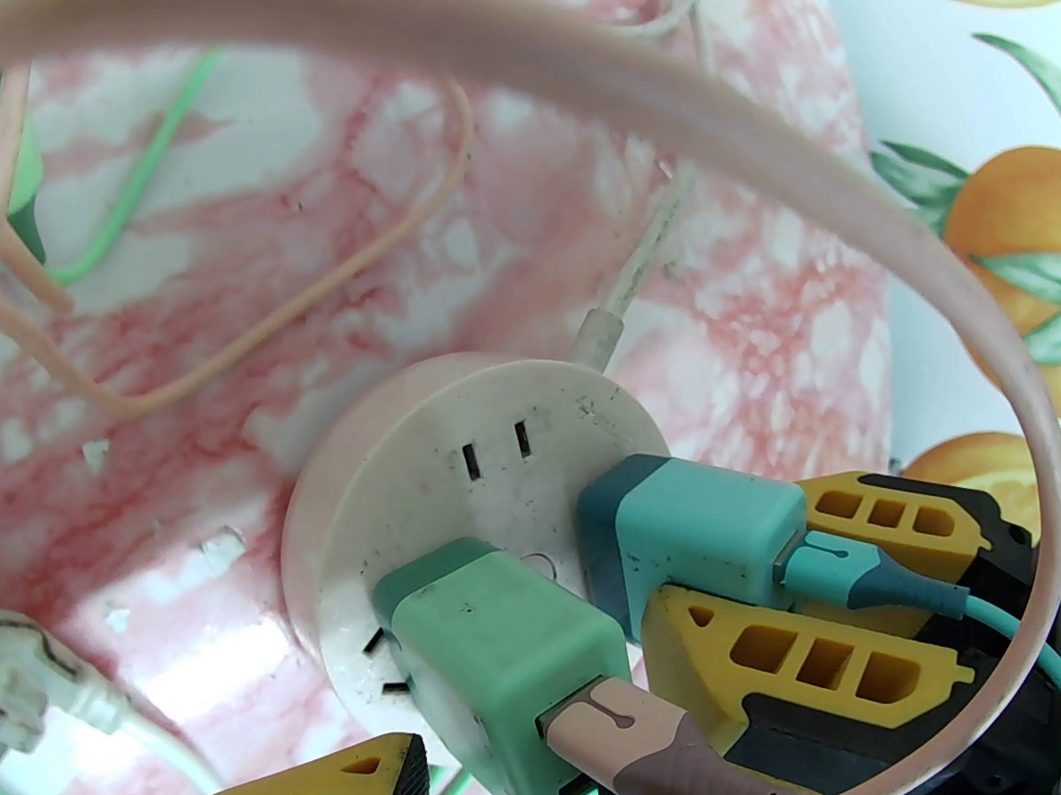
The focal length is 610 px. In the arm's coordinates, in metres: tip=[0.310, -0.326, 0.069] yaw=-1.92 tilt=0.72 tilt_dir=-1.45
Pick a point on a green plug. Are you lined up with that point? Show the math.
Green plug: at (501, 641)
Going straight down, the gripper lands at: (477, 738)
Error right in the image ≈ 0.001 m
Error up in the image ≈ 0.021 m
Image right, in the arm's axes = (cos(yaw), sin(yaw)) = (cos(-1.92), sin(-1.92)) = (-0.342, -0.940)
Image up, in the arm's axes = (-sin(yaw), cos(yaw)) = (0.940, -0.342)
Move = error right · image right + error up · image up = 0.001 · (-0.342, -0.940) + 0.021 · (0.940, -0.342) = (0.019, -0.008) m
New position = tip + move = (0.310, -0.326) + (0.019, -0.008) = (0.329, -0.334) m
Distance to move = √(0.019² + (-0.008)²) = 0.021 m
Lined up (within 0.02 m)? 0.021 ≥ 0.02, so no
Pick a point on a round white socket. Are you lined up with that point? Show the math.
Round white socket: at (489, 420)
Going straight down, the gripper lands at: (477, 738)
Error right in the image ≈ 0.024 m
Error up in the image ≈ 0.048 m
Image right, in the arm's axes = (cos(yaw), sin(yaw)) = (cos(-1.92), sin(-1.92)) = (-0.342, -0.940)
Image up, in the arm's axes = (-sin(yaw), cos(yaw)) = (0.940, -0.342)
Move = error right · image right + error up · image up = 0.024 · (-0.342, -0.940) + 0.048 · (0.940, -0.342) = (0.037, -0.039) m
New position = tip + move = (0.310, -0.326) + (0.037, -0.039) = (0.347, -0.365) m
Distance to move = √(0.037² + (-0.039)²) = 0.054 m
Lined up (within 0.02 m)? 0.054 ≥ 0.02, so no
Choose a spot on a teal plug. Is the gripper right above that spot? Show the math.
Teal plug: at (695, 526)
Going straight down, the gripper lands at: (477, 738)
Error right in the image ≈ 0.044 m
Error up in the image ≈ 0.030 m
Image right, in the arm's axes = (cos(yaw), sin(yaw)) = (cos(-1.92), sin(-1.92)) = (-0.342, -0.940)
Image up, in the arm's axes = (-sin(yaw), cos(yaw)) = (0.940, -0.342)
Move = error right · image right + error up · image up = 0.044 · (-0.342, -0.940) + 0.030 · (0.940, -0.342) = (0.013, -0.052) m
New position = tip + move = (0.310, -0.326) + (0.013, -0.052) = (0.323, -0.378) m
Distance to move = √(0.013² + (-0.052)²) = 0.054 m
Lined up (within 0.02 m)? 0.054 ≥ 0.02, so no
